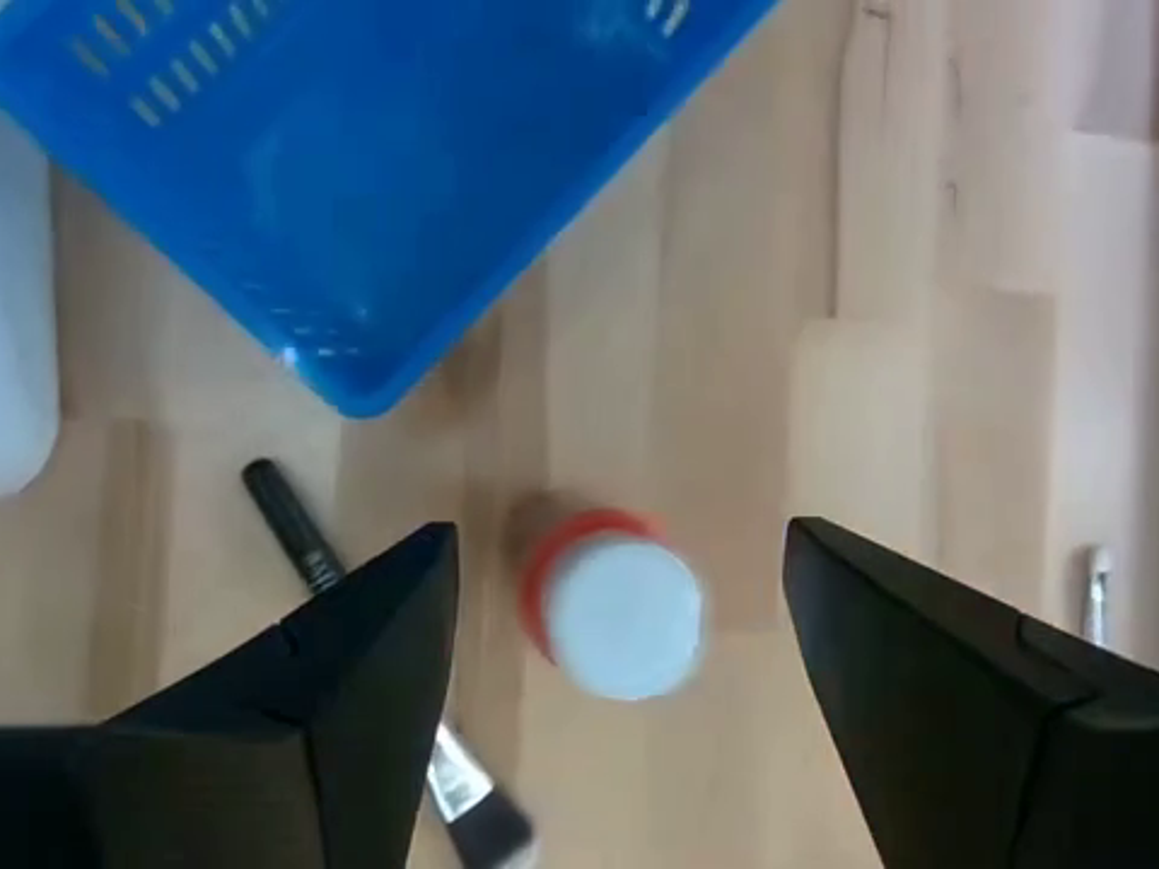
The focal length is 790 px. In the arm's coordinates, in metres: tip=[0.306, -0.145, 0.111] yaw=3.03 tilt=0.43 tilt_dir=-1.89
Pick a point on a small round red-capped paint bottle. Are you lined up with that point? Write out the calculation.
Small round red-capped paint bottle: at (609, 602)
Spot straight below the gripper: (615, 549)
Error right in the picture ≈ -0.001 m
Error up in the picture ≈ -0.009 m
Picture right, in the arm's axes = (cos(yaw), sin(yaw)) = (cos(3.03), sin(3.03)) = (-0.994, 0.111)
Picture up, in the arm's axes = (-sin(yaw), cos(yaw)) = (-0.111, -0.994)
Move = error right × picture right + error up × picture up = -0.001 × (-0.994, 0.111) + (-0.009) × (-0.111, -0.994) = (0.002, 0.009) m
Goal = tip + move = (0.306, -0.145) + (0.002, 0.009) = (0.308, -0.136) m
Length of the move = √(0.002² + 0.009²) = 0.009 m
Lined up (within 0.02 m)? 0.009 < 0.02, so yes
